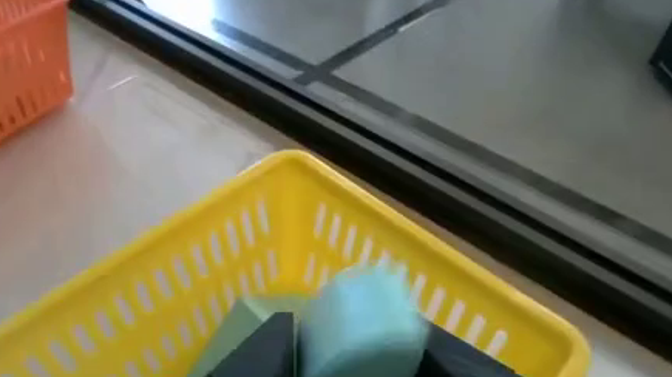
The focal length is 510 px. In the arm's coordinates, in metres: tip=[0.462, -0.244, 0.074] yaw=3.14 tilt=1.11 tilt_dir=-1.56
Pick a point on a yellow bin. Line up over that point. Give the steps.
Yellow bin: at (496, 326)
Going straight down, the gripper lands at: (355, 336)
Gap right in the image ≈ 0.043 m
Gap up in the image ≈ 0.020 m
Image right, in the arm's axes = (cos(yaw), sin(yaw)) = (cos(3.14), sin(3.14)) = (-1.000, 0.002)
Image up, in the arm's axes = (-sin(yaw), cos(yaw)) = (-0.002, -1.000)
Move = gap right · image right + gap up · image up = 0.043 · (-1.000, 0.002) + 0.020 · (-0.002, -1.000) = (-0.043, -0.020) m
New position = tip + move = (0.462, -0.244) + (-0.043, -0.020) = (0.419, -0.264) m
Distance to move = √((-0.043)² + (-0.020)²) = 0.047 m
Lined up before the move (within 0.02 m)? 0.047 ≥ 0.02, so no
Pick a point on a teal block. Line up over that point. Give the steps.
Teal block: at (352, 373)
Going straight down, the gripper lands at: (355, 336)
Gap right in the image ≈ -0.003 m
Gap up in the image ≈ -0.018 m
Image right, in the arm's axes = (cos(yaw), sin(yaw)) = (cos(3.14), sin(3.14)) = (-1.000, 0.002)
Image up, in the arm's axes = (-sin(yaw), cos(yaw)) = (-0.002, -1.000)
Move = gap right · image right + gap up · image up = -0.003 · (-1.000, 0.002) + (-0.018) · (-0.002, -1.000) = (0.003, 0.018) m
New position = tip + move = (0.462, -0.244) + (0.003, 0.018) = (0.465, -0.226) m
Distance to move = √(0.003² + 0.018²) = 0.018 m
Lined up before the move (within 0.02 m)? 0.018 < 0.02, so yes
